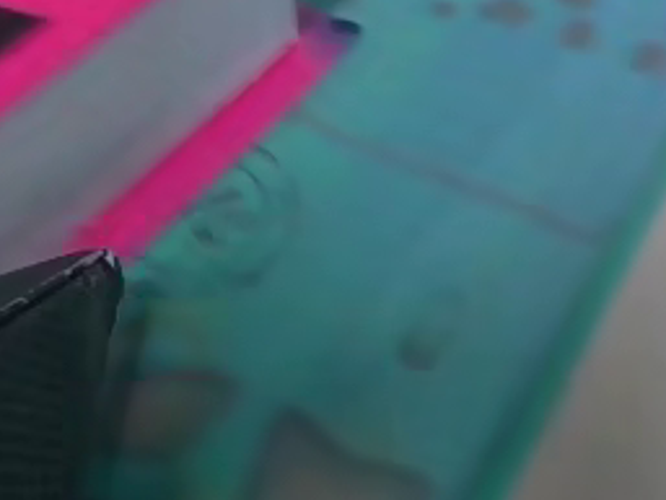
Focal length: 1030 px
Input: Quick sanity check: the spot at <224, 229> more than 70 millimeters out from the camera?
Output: yes
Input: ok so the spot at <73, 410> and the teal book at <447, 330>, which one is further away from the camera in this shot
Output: teal book at <447, 330>
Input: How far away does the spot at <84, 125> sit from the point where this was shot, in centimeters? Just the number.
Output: 10.9
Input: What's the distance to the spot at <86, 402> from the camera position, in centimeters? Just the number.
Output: 9.6
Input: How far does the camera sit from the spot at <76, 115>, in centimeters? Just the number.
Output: 10.7
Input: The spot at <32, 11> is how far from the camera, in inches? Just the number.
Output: 4.2
